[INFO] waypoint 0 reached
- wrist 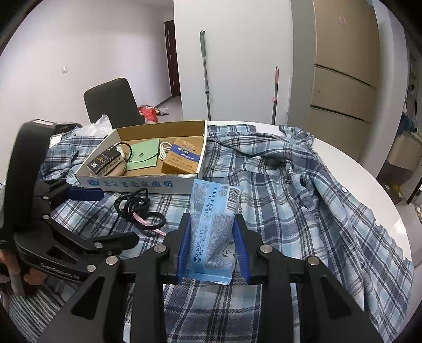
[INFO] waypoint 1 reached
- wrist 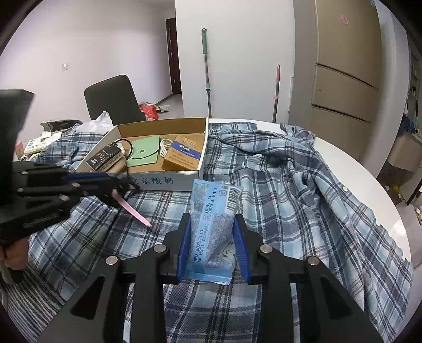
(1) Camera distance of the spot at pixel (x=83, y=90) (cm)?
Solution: 125.8
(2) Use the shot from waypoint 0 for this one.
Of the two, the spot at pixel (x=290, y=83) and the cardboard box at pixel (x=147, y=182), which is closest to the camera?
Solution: cardboard box at pixel (x=147, y=182)
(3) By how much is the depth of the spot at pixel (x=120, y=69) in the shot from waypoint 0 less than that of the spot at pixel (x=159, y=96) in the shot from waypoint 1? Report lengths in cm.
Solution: 133.5
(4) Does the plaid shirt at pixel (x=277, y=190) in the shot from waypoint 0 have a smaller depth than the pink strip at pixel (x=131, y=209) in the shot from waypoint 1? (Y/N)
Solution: N
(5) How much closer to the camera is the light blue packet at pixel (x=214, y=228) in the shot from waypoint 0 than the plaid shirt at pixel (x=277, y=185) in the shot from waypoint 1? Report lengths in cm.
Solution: 13.0
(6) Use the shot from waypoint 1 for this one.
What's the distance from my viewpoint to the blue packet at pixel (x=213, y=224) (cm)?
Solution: 10.2
